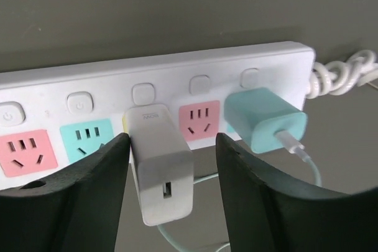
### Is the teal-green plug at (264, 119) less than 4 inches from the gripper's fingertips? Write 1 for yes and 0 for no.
1

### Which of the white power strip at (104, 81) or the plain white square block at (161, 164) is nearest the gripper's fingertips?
The plain white square block

